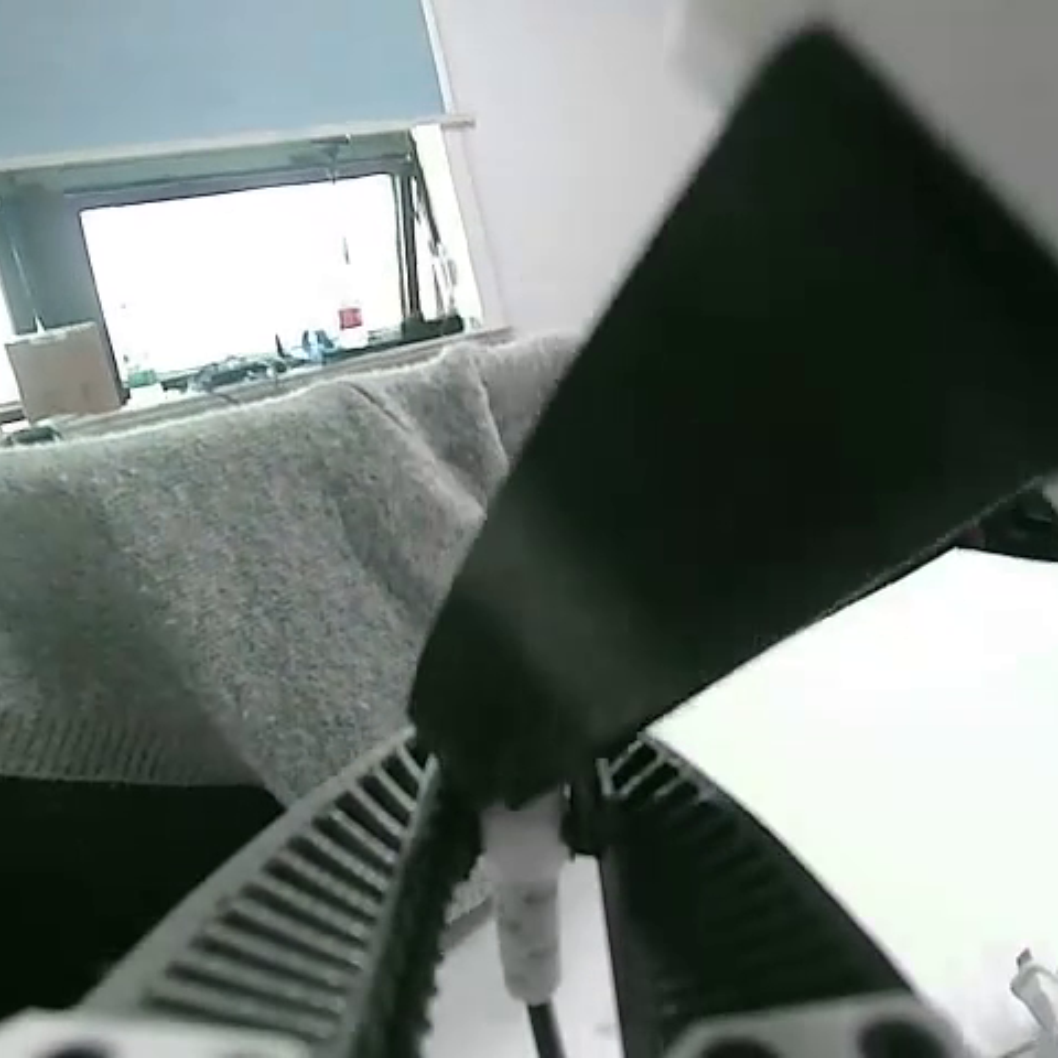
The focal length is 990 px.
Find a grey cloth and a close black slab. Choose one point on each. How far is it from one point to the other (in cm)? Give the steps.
Grey cloth: at (197, 600), depth ≈ 38.0 cm
Close black slab: at (761, 497), depth ≈ 6.9 cm
Gap across the image ≈ 15.5 cm
Depth gap = 38.0 - 6.9 = 31.1 cm
Distance = √(gap across the image² + depth gap²) = √(15.5² + 31.1²) = 34.7 cm
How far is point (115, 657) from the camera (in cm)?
37.9
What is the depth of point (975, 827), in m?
0.451
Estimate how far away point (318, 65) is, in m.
2.790
